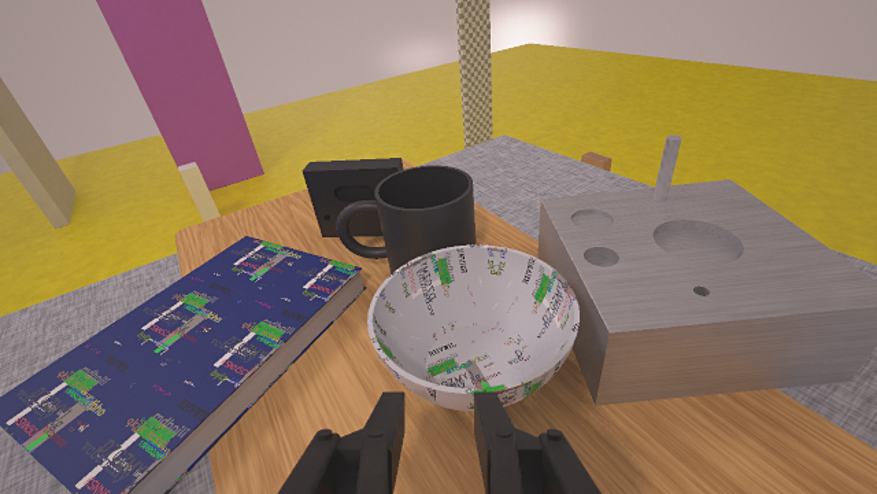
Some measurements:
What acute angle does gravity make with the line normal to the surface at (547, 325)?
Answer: ~59 deg
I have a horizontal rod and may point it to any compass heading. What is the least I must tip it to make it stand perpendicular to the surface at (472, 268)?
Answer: ~20 deg
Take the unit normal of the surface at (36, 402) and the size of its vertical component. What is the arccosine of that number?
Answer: ~0 deg
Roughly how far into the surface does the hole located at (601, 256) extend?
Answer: ~0.3 in
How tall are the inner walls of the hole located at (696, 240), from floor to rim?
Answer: ~0.3 in
